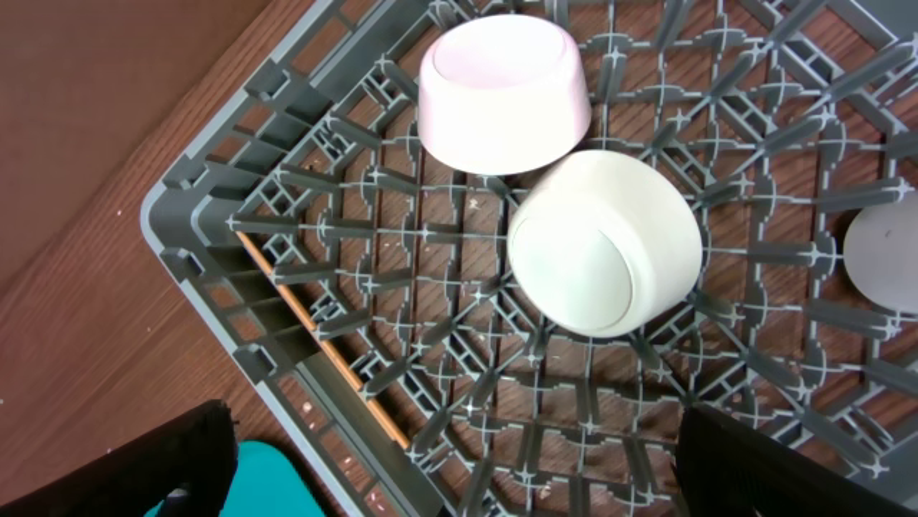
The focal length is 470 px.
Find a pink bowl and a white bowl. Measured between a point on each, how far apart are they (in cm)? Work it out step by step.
Pink bowl: at (505, 101), depth ≈ 26.4 cm
White bowl: at (604, 236), depth ≈ 24.8 cm
Offset across the image ≈ 9.3 cm
Depth offset = 26.4 − 24.8 = 1.6 cm
Straight-line distance = √(offset across the image² + depth offset²) = √(9.3² + 1.6²) = 9.4 cm
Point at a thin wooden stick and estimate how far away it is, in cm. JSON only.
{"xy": [380, 415], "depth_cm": 38.5}
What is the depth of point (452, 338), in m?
0.39
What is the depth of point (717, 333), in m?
0.34
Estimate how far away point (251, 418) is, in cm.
44.9
